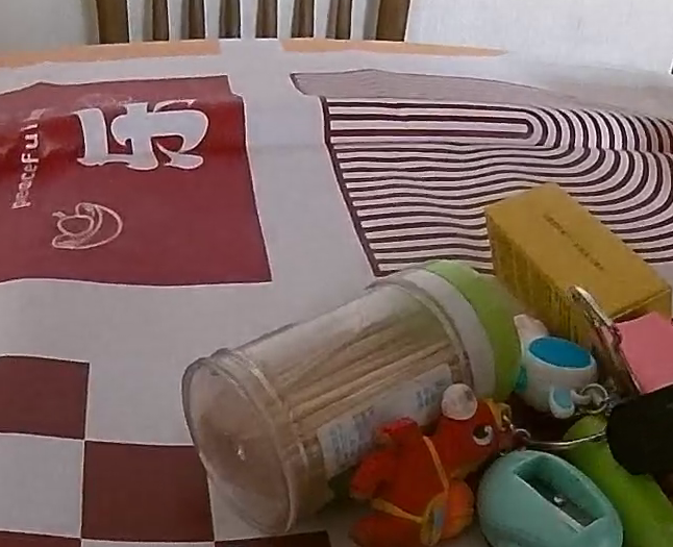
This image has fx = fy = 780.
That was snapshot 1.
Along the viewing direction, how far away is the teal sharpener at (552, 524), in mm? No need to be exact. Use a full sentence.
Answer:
From the lens, the teal sharpener at (552, 524) is about 169 mm away.
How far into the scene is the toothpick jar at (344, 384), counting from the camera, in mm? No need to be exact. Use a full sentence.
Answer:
The distance from the camera to the toothpick jar at (344, 384) is 176 mm.
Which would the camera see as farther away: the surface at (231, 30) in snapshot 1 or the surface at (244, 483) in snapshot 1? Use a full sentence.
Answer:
Checking the surface at (231, 30) in snapshot 1 against the surface at (244, 483) in snapshot 1, the farther from the camera turns out to be the surface at (231, 30) in snapshot 1.
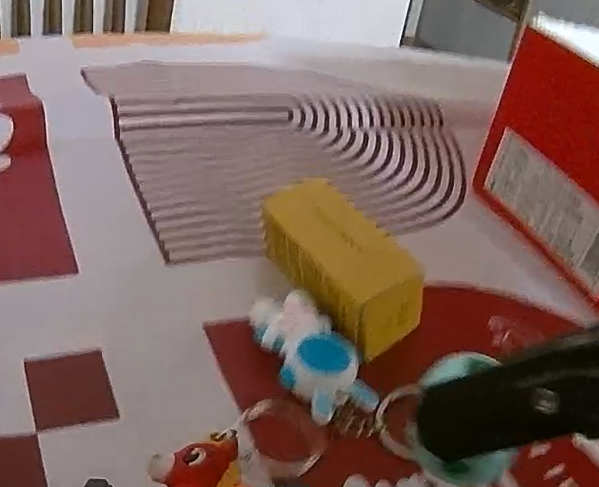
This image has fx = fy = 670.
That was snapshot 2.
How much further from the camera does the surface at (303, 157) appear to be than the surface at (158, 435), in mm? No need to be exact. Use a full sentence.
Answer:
The front-to-back separation from the surface at (158, 435) back to the surface at (303, 157) is 160 mm.
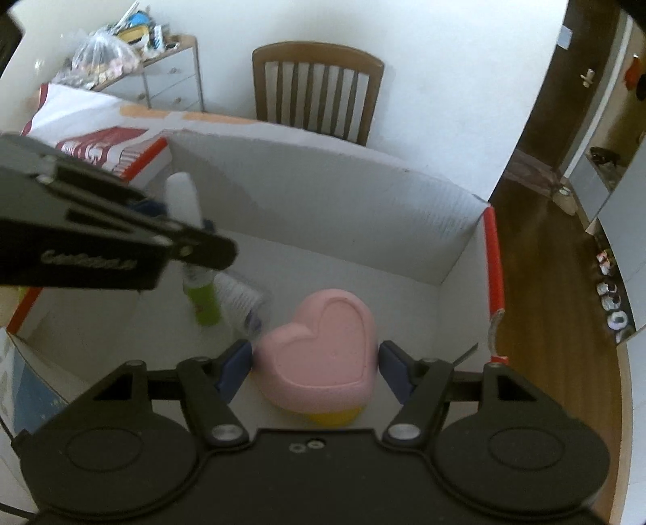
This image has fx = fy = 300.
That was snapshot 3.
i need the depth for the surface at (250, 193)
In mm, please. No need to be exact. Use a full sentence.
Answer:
The camera is separated from the surface at (250, 193) by 255 mm.
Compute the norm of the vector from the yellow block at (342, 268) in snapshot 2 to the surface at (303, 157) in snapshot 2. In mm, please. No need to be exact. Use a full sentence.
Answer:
From the yellow block at (342, 268) in snapshot 2 to the surface at (303, 157) in snapshot 2 it is 133 mm.
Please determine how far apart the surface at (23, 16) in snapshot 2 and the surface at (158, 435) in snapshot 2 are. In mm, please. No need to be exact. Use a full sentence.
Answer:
The estimated distance from the surface at (158, 435) in snapshot 2 to the surface at (23, 16) in snapshot 2 is 1009 mm.
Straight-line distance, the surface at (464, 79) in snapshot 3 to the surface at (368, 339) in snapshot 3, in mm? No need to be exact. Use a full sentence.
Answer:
Measured in 3D, the distance from the surface at (464, 79) in snapshot 3 to the surface at (368, 339) in snapshot 3 is 1024 mm.
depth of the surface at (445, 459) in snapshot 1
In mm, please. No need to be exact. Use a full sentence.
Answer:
Relative to the camera, the surface at (445, 459) in snapshot 1 sits at a depth of 178 mm.
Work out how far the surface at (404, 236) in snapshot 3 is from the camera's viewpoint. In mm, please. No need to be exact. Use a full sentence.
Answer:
The surface at (404, 236) in snapshot 3 appears at a camera distance of 244 mm.
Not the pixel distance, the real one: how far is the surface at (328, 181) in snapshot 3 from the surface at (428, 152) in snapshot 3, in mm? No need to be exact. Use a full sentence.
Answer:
The surface at (428, 152) in snapshot 3 lies at a distance from the surface at (328, 181) in snapshot 3 of about 976 mm.
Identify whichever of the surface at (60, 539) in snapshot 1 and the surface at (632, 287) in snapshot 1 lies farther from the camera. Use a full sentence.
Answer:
Depth comparison of the surface at (60, 539) in snapshot 1 and the surface at (632, 287) in snapshot 1: the farther is the surface at (632, 287) in snapshot 1.
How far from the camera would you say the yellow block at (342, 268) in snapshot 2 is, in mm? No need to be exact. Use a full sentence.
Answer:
The estimated depth of the yellow block at (342, 268) in snapshot 2 from the camera is 246 mm.
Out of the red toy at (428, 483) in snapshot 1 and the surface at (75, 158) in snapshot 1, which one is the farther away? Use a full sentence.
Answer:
Ranking the red toy at (428, 483) in snapshot 1 and the surface at (75, 158) in snapshot 1 by depth, the farther comes out as the surface at (75, 158) in snapshot 1.
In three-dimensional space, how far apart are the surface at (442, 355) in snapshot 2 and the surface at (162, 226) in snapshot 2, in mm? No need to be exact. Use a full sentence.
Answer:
A string stretched from the surface at (442, 355) in snapshot 2 to the surface at (162, 226) in snapshot 2 would measure 134 mm.
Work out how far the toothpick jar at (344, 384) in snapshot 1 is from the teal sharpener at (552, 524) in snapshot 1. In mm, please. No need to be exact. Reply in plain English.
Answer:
Straight-line distance, the toothpick jar at (344, 384) in snapshot 1 to the teal sharpener at (552, 524) in snapshot 1: 59 mm.
